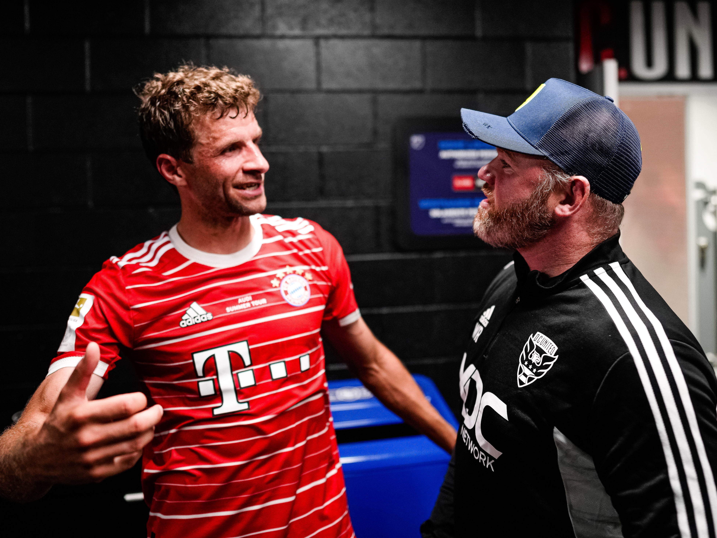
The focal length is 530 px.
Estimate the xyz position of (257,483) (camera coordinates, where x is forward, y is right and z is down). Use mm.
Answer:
(1126, -215, 457)

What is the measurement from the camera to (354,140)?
2110 mm

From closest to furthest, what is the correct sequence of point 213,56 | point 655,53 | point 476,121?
point 476,121 → point 213,56 → point 655,53

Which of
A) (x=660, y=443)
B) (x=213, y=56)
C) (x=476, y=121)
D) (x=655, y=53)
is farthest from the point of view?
(x=655, y=53)

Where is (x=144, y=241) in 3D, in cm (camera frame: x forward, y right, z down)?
(185, -75, -9)

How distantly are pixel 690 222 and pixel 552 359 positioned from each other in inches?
91.5

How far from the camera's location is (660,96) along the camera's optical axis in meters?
2.71

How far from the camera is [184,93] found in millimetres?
1192

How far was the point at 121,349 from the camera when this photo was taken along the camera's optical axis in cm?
114

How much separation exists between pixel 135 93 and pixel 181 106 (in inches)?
11.8

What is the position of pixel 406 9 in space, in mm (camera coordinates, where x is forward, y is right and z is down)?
(2109, 189, -1025)

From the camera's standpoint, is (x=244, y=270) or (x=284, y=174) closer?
(x=244, y=270)

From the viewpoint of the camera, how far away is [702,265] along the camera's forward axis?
9.13ft

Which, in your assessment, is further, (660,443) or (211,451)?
(211,451)

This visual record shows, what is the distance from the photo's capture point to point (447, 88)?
7.07 ft

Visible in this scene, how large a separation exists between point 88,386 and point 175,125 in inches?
23.9

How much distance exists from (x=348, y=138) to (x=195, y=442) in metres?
1.36

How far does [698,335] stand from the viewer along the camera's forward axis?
281 centimetres

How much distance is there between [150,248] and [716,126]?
113 inches

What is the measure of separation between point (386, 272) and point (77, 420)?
62.9 inches

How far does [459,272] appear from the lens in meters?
2.22

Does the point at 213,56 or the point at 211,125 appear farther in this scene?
the point at 213,56

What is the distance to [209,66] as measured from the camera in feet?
6.55
